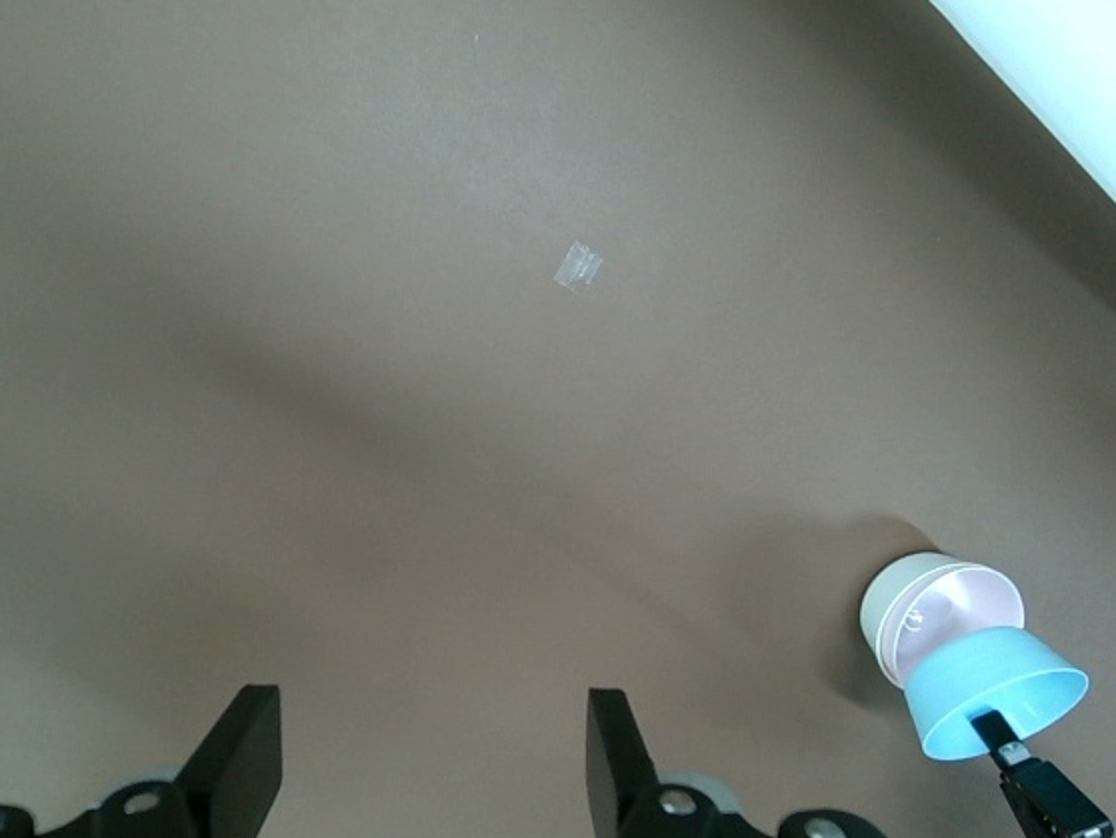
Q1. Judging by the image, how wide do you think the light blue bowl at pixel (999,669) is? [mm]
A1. 66 mm

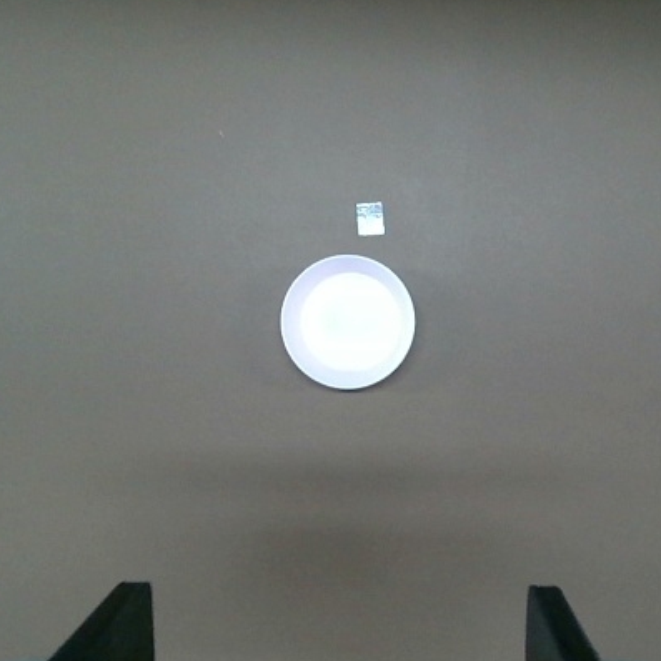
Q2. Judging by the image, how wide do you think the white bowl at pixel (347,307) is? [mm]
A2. 122 mm

